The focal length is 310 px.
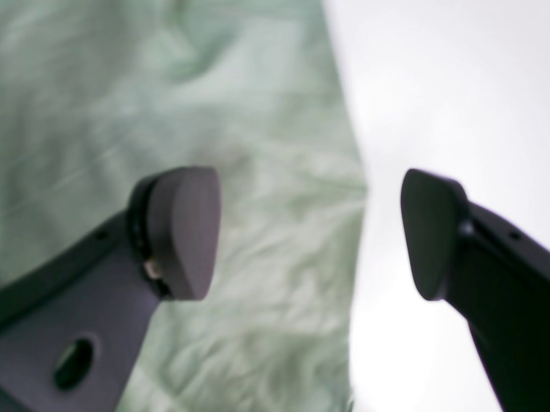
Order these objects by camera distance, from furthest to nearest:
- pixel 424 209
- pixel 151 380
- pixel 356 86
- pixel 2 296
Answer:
1. pixel 356 86
2. pixel 151 380
3. pixel 424 209
4. pixel 2 296

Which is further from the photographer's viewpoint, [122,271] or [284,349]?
[284,349]

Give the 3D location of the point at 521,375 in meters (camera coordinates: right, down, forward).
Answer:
(0.050, 0.034, 0.058)

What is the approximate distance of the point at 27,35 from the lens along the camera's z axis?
190 mm

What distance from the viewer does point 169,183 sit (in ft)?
0.270

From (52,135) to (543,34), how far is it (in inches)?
17.01

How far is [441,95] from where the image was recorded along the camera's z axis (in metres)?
0.257

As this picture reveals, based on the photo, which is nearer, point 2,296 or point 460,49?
point 2,296

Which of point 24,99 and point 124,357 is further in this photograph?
point 24,99

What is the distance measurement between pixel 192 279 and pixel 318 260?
0.119 metres

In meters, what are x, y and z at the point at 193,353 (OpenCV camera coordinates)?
(-0.044, 0.081, 0.176)

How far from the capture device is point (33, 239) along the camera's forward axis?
170 millimetres

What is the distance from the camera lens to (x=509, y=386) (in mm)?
61

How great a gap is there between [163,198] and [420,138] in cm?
23.0

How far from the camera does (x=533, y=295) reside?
5.4cm

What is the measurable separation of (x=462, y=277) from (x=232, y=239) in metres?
0.137

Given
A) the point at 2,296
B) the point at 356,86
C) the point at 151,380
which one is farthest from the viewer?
the point at 356,86

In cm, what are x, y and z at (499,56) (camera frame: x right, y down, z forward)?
(21.3, -14.2, 27.5)

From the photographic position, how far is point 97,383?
66 mm

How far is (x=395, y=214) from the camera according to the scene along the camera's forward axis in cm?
23.0

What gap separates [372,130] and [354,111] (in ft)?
0.066

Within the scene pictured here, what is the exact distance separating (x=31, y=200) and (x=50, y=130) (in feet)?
0.127

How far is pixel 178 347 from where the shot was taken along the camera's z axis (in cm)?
17.6
